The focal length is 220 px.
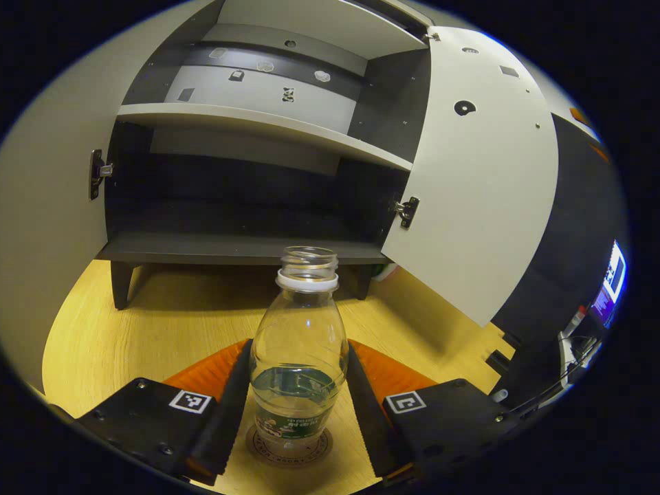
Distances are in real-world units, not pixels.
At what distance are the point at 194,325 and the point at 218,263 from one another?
124mm

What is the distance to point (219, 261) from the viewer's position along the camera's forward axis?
23.9 cm

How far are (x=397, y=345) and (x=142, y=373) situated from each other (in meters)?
0.397

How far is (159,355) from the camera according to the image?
0.183m

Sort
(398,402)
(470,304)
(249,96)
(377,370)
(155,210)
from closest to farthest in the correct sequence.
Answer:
(398,402), (377,370), (470,304), (155,210), (249,96)

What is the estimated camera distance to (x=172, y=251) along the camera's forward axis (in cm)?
20.8

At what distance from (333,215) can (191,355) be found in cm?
45.9

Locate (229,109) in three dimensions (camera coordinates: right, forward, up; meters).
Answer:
(-0.100, 0.175, 0.172)

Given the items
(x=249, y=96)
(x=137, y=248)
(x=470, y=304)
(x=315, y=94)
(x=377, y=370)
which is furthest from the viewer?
(x=315, y=94)

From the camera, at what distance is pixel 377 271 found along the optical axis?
504mm

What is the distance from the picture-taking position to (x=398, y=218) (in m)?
0.362

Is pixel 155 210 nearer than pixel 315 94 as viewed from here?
Yes

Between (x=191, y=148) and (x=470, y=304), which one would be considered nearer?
(x=470, y=304)

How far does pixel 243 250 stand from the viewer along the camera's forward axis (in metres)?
0.264

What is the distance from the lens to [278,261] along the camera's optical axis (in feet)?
0.926

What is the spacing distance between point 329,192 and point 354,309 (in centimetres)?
34.2

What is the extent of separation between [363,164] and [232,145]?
0.972 feet

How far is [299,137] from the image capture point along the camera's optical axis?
29.0cm

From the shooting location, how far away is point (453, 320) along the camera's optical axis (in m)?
0.465

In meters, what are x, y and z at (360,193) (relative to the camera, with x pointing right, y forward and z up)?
(0.070, 0.469, 0.134)

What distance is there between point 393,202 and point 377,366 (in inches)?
12.92

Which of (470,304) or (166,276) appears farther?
(166,276)

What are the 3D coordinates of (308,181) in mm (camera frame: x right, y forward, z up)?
(-51, 532, 191)
